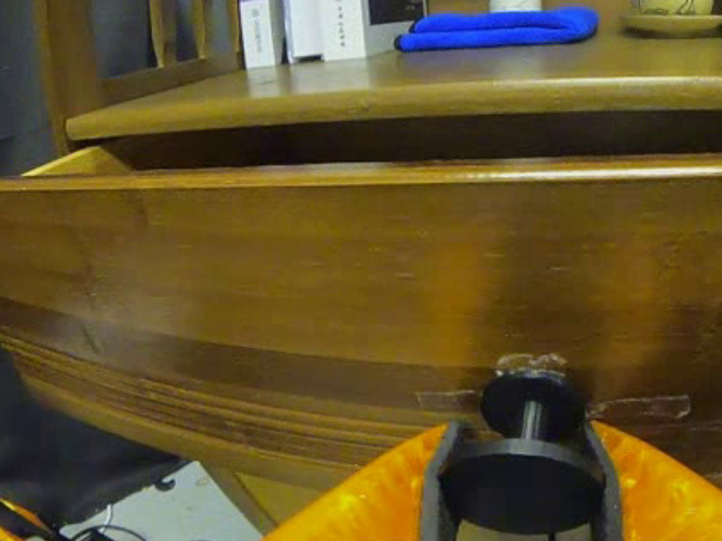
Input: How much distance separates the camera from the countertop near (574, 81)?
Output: 7.4 inches
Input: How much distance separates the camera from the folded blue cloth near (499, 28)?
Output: 14.1 inches
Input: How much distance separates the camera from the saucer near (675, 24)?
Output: 12.9 inches
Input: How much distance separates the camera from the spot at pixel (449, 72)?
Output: 9.7 inches
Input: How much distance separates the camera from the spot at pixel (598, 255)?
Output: 4.9 inches
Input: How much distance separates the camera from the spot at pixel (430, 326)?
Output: 5.9 inches
